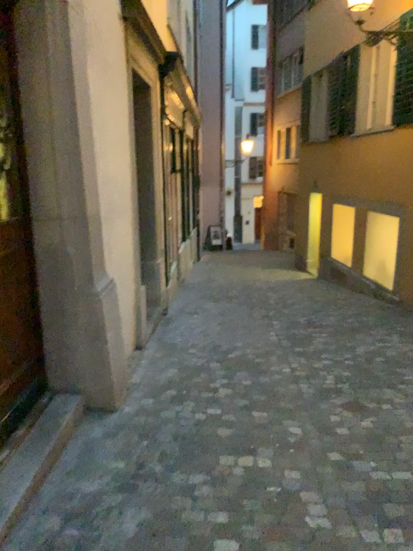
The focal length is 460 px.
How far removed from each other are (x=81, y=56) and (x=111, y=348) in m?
1.80

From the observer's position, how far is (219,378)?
12.1ft

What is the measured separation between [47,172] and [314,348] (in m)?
3.11

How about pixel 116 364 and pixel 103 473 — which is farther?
pixel 116 364

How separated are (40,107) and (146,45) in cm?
226

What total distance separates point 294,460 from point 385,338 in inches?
114

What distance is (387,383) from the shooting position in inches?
145

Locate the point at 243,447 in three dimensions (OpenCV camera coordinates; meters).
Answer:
(0.21, 1.01, 2.60)

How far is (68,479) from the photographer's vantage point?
7.32ft

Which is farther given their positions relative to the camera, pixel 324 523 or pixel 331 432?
pixel 331 432

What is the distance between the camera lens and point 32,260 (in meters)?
2.66

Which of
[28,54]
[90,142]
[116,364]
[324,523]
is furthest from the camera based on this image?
[116,364]

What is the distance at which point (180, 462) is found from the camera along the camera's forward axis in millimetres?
2420

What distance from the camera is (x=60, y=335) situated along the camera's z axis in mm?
2859

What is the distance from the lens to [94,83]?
326 cm

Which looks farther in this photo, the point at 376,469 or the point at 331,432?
the point at 331,432

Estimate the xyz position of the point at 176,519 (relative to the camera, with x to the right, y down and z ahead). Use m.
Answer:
(-0.13, 1.08, 1.98)

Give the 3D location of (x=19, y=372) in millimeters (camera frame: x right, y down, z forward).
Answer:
(-1028, 568, 2535)

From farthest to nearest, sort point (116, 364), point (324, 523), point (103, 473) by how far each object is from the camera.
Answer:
point (116, 364) > point (103, 473) > point (324, 523)

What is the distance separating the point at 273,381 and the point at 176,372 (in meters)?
0.79

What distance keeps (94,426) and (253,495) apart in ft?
3.58

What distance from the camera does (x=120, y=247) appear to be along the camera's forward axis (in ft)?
12.2

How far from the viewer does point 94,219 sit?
2.89 meters
